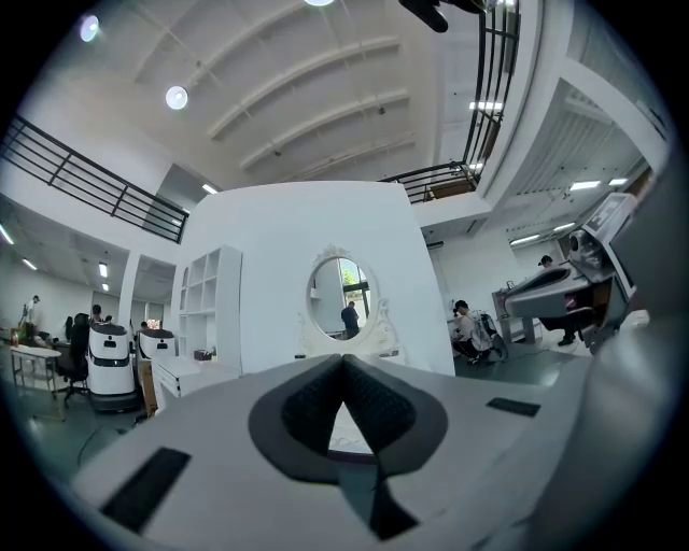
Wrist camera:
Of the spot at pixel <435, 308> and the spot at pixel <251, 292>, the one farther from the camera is the spot at pixel <251, 292>.
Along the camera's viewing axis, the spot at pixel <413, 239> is 1.03 m out.
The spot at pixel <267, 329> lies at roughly 1.23 m from the camera.
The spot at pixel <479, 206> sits 2.30 m from the camera.
